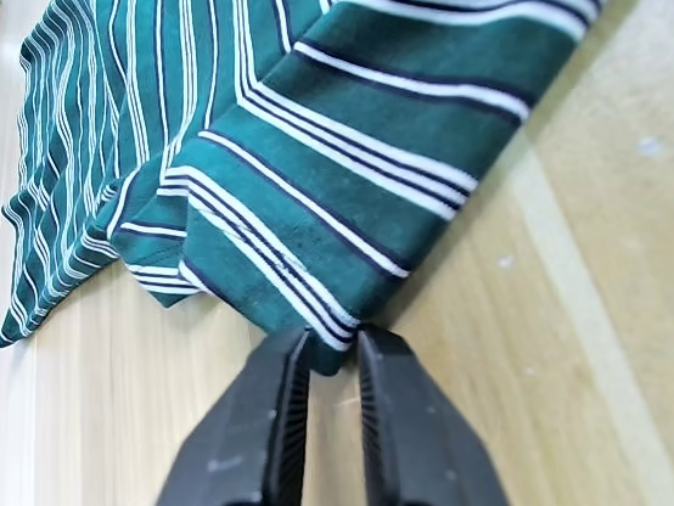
Can you tell me whether pixel <299, 195> or pixel <629, 494> is closer to the camera? Reply in plain English.
When pixel <299, 195> and pixel <629, 494> are compared by distance to the camera, the closer is pixel <629, 494>.
Determine whether pixel <531, 472> is located at a distance greater than 0.15 metres from the camera. Reply YES or NO.
NO.
Let me know the depth of pixel <471, 302>. Reply in plain English.
The z-distance from the camera to pixel <471, 302> is 0.091 metres.
From where this photo was taken, how far away is pixel <84, 437>? Reply in plain English.
By my estimate, pixel <84, 437> is 0.192 metres from the camera.
Does pixel <387, 94> lie beyond 0.16 metres of the camera? Reply YES or NO.
NO.
